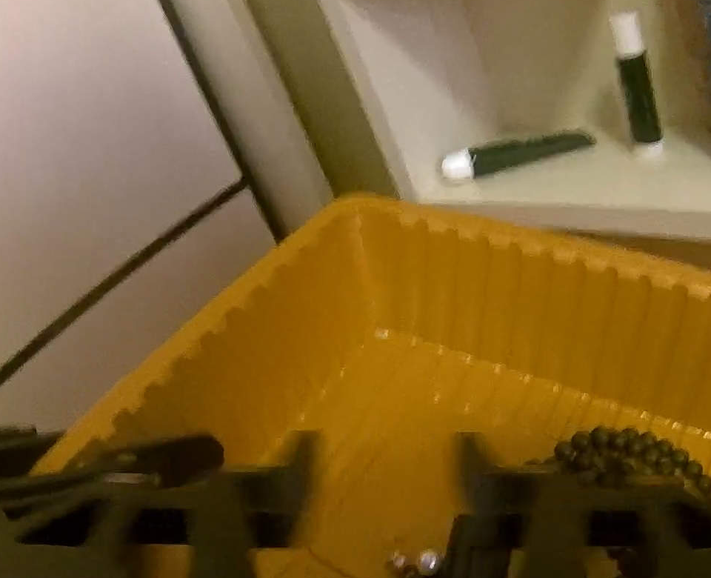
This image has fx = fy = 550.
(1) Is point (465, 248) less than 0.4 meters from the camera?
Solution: yes
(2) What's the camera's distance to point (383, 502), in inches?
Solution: About 9 inches.
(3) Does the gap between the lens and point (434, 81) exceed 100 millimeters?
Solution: yes
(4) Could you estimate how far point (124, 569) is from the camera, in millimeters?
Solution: Roughly 61 millimeters from the viewpoint.
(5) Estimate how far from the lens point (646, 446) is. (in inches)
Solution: 8 inches, roughly.
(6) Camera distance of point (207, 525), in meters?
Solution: Estimated at 0.07 meters.
